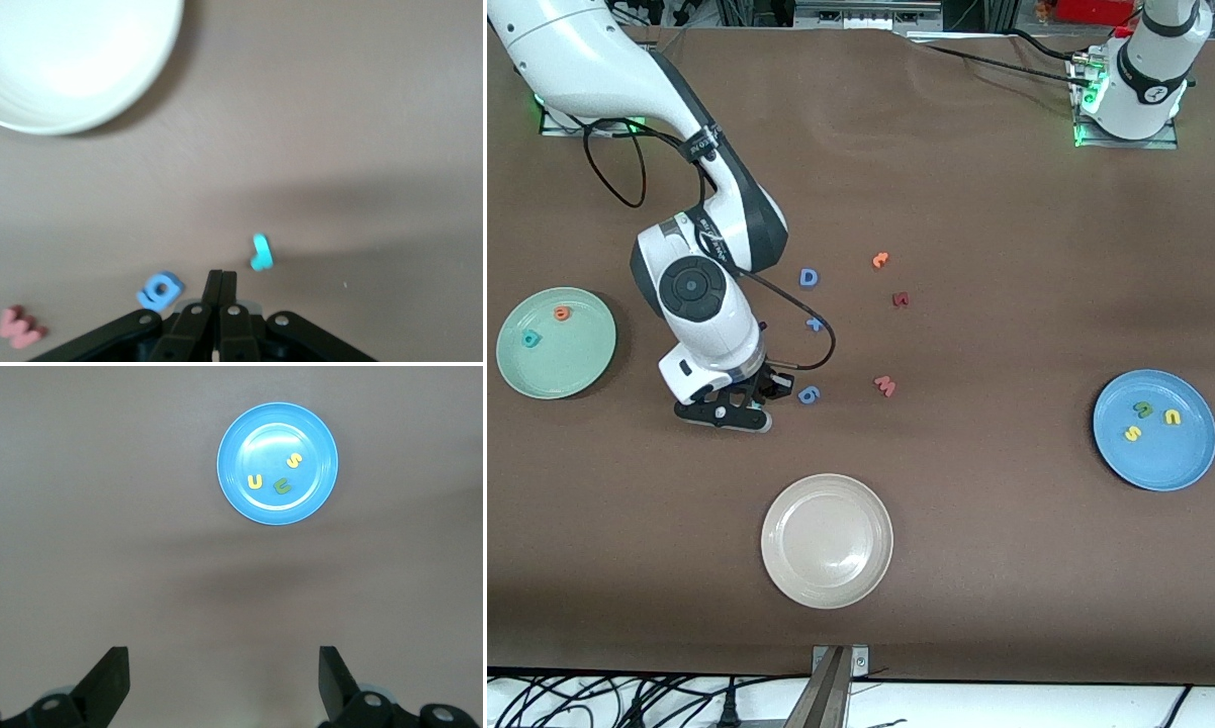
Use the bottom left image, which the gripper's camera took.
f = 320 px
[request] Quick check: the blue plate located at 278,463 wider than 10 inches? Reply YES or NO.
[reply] NO
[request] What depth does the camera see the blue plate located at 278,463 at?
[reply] roughly 0.545 metres
